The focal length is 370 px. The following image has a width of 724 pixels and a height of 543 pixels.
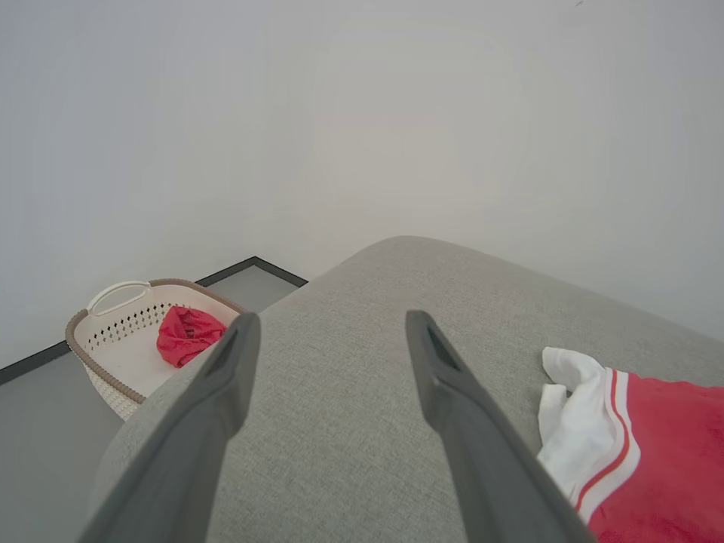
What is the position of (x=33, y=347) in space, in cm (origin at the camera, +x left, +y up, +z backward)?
(63.6, -14.6, -65.6)

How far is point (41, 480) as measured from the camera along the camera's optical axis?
19.51 inches

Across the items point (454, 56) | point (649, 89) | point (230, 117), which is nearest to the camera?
point (649, 89)

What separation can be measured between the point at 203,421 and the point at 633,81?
2.401 ft

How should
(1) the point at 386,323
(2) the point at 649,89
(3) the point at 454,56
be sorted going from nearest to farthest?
(1) the point at 386,323 → (2) the point at 649,89 → (3) the point at 454,56

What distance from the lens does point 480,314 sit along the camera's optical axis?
0.389 meters

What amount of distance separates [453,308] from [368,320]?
3.79 inches

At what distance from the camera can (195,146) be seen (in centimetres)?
80.7

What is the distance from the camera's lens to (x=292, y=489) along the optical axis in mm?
215

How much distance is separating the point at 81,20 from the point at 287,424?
696mm

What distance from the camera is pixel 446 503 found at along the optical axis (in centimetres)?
21.6

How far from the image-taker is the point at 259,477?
0.715 ft

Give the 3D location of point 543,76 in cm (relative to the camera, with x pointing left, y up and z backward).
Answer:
(-29.4, 31.6, -62.0)

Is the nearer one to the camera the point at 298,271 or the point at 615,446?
the point at 615,446

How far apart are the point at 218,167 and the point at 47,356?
0.549 m

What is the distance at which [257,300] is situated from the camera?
100.4 cm

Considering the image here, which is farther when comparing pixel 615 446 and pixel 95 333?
pixel 95 333

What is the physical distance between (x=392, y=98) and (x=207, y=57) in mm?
390

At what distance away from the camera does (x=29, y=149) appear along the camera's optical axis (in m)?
0.546

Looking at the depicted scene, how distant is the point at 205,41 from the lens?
0.736 m

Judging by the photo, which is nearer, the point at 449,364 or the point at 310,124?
the point at 449,364

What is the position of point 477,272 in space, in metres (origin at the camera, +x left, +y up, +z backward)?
(-0.147, -0.002, -0.483)

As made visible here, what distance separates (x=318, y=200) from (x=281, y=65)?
314mm
